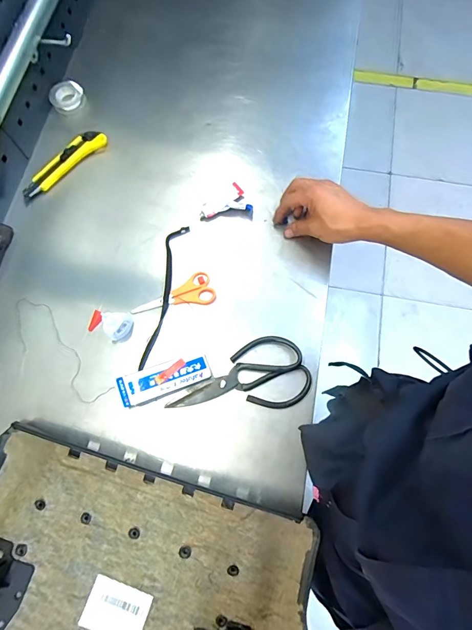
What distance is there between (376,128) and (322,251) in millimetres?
1453

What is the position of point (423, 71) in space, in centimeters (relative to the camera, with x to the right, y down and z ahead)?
(112.6, -146.5, 212.7)

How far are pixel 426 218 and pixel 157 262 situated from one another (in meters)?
0.377

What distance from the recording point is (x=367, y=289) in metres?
1.449

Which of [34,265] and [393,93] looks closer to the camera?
[34,265]

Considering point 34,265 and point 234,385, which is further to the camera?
point 34,265

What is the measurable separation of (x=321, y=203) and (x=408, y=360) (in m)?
1.087

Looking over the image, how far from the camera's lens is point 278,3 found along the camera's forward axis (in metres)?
0.700

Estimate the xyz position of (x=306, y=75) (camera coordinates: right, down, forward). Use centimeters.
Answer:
(13.1, -44.2, 65.3)

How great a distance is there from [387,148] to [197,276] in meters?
1.519

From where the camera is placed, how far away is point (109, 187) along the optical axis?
577 mm

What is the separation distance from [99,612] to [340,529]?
0.279 metres

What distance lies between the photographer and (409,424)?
33.0 centimetres

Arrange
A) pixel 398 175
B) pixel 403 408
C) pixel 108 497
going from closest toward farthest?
pixel 403 408
pixel 108 497
pixel 398 175

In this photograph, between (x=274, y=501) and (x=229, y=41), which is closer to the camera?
(x=274, y=501)

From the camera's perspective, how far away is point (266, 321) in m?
0.527

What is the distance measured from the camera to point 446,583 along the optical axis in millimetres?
221

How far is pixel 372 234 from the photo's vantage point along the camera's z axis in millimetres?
464

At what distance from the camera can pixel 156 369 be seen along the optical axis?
0.475m

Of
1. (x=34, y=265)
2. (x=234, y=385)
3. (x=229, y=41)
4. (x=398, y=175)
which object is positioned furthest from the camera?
(x=398, y=175)

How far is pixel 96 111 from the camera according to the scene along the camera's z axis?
0.618 m

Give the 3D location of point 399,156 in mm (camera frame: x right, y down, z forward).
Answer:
(751, -728, 1624)

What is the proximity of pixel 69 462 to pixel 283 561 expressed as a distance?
282 millimetres
